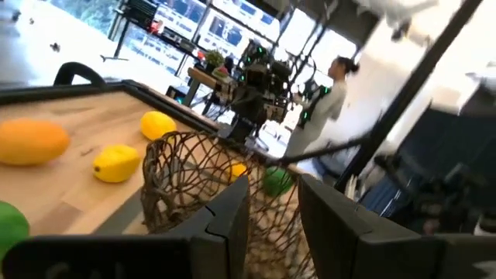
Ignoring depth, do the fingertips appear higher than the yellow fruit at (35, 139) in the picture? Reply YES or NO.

NO

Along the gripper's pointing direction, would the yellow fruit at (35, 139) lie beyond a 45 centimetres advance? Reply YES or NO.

NO

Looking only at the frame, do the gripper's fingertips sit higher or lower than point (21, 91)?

lower

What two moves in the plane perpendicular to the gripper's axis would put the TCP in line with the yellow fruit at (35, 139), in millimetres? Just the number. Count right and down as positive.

[-270, 44]

